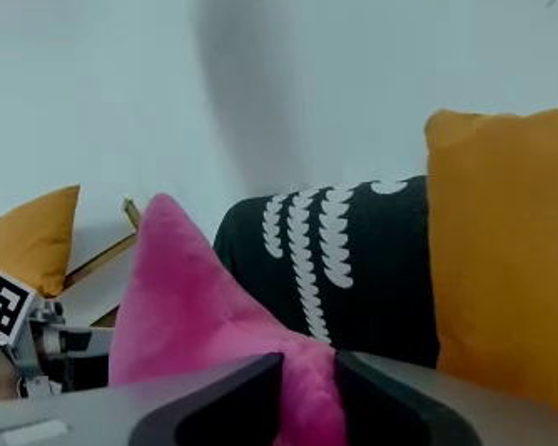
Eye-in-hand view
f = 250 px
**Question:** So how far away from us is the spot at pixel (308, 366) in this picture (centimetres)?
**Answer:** 9.4

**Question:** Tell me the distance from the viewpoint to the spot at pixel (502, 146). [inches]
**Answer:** 3.2

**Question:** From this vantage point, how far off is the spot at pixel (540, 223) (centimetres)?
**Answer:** 6.5

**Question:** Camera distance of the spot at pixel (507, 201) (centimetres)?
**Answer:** 7.8

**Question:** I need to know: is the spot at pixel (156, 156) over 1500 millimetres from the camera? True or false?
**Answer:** false

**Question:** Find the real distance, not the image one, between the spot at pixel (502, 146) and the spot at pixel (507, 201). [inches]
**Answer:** 1.0

